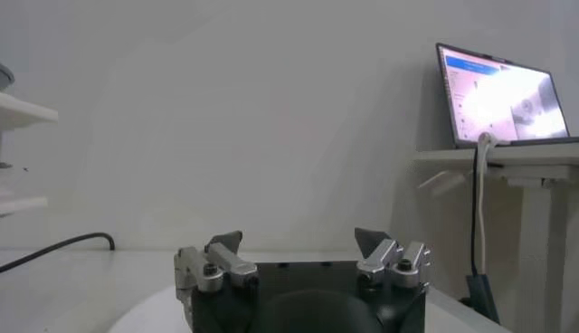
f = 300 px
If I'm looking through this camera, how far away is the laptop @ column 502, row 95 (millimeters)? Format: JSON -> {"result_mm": 760}
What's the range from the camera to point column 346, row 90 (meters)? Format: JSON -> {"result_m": 0.704}
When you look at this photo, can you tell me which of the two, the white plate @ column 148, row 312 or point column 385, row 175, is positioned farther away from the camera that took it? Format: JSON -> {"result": "point column 385, row 175"}
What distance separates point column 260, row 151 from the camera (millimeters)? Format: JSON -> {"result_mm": 637}
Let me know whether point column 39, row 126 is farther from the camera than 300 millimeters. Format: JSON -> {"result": true}
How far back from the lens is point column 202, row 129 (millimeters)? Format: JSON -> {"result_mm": 590}
